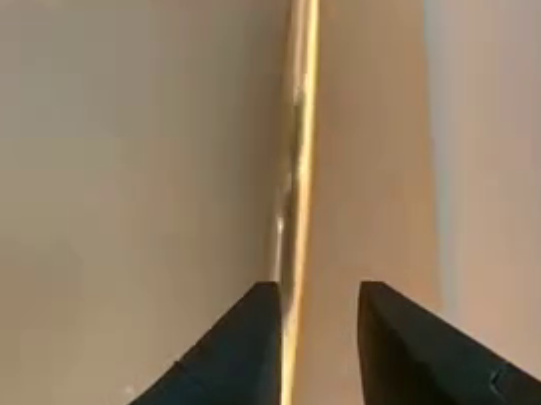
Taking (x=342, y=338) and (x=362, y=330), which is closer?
(x=362, y=330)

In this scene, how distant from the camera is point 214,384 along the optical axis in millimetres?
70

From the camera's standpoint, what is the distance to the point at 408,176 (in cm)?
15.4

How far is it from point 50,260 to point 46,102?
34 millimetres

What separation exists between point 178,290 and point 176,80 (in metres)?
0.047

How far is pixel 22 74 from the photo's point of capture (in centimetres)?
13.9

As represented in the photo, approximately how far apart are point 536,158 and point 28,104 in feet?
0.391

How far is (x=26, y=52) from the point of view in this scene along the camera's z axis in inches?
5.45

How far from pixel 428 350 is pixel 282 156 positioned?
0.255ft

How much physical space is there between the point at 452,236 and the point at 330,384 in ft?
0.150

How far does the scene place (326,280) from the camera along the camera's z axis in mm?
152

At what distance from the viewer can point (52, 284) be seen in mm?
144

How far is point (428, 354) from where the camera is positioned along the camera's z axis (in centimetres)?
7.9

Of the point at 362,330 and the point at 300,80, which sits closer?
the point at 362,330

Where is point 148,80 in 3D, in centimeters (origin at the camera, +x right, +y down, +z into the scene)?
(-2.7, -2.7, 14.4)

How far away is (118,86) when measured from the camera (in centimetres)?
14.3

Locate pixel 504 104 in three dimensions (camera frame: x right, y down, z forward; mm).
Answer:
(57, -24, 157)

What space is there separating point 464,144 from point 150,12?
7.9 centimetres

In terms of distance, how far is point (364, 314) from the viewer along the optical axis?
10.2 centimetres

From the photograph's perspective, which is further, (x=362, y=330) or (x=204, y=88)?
(x=204, y=88)

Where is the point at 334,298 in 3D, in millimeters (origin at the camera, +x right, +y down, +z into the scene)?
(15, 23, 153)
